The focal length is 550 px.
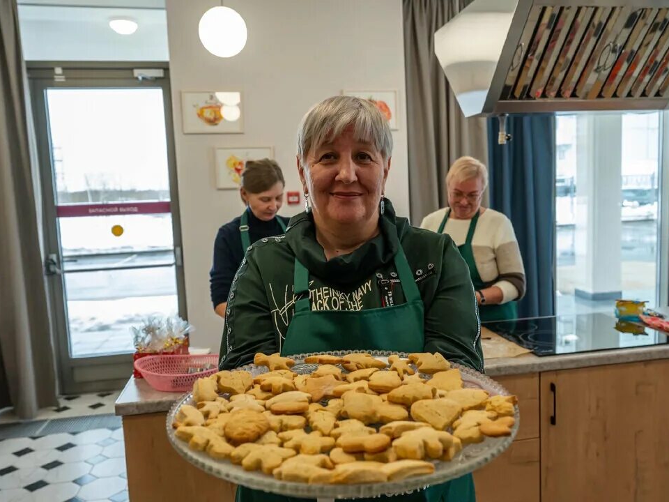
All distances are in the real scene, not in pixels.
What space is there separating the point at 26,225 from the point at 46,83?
1060 mm

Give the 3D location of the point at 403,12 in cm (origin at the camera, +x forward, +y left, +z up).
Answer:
(380, -48, 164)

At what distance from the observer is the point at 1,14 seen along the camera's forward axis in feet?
11.9

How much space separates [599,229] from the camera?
5.56 meters

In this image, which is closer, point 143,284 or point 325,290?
point 325,290

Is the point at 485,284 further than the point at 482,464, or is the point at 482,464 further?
the point at 485,284

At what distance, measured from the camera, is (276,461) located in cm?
73

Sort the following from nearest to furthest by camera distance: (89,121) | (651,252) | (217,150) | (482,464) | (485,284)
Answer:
(482,464), (485,284), (217,150), (89,121), (651,252)

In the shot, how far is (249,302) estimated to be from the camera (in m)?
1.19

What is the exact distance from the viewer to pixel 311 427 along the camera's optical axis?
0.87 meters

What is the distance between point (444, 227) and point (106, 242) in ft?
9.05

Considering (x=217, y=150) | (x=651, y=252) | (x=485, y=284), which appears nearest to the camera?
(x=485, y=284)

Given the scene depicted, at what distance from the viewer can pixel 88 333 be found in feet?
15.0

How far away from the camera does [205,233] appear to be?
11.9ft

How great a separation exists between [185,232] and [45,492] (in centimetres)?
162

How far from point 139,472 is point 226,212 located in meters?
2.15

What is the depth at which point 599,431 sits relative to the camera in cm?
193

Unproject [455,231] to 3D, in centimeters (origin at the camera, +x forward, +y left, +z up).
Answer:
(263, -58, 10)

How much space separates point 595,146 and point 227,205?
382cm

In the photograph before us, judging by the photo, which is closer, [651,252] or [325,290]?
[325,290]

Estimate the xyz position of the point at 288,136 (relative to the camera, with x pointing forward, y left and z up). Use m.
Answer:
(3.67, 0.30, 0.76)

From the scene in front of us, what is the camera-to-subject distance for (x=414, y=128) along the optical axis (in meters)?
3.91

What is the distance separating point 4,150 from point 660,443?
13.1 ft
